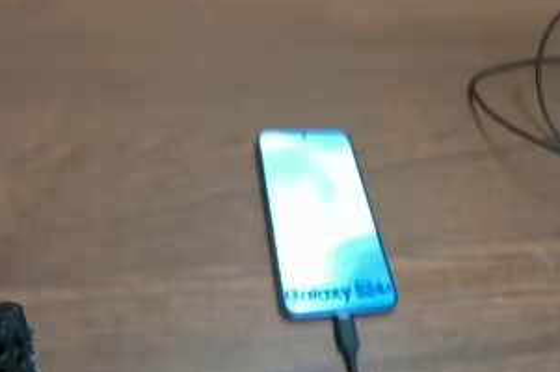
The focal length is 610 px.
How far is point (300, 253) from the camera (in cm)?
39.7
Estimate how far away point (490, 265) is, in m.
0.431
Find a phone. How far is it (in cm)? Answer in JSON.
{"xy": [333, 278], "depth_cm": 38.8}
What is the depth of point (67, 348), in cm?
33.1
